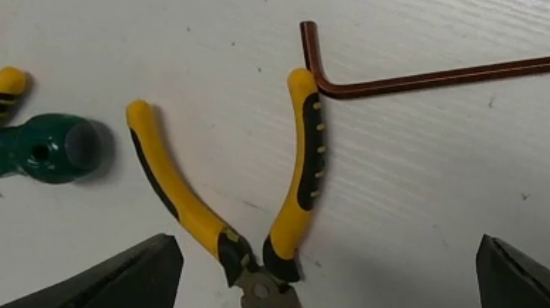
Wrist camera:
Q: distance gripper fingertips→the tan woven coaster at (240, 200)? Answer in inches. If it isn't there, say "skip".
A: skip
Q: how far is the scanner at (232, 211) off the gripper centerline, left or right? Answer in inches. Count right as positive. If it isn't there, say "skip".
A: skip
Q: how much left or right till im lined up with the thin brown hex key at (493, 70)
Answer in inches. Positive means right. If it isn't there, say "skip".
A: 2.5
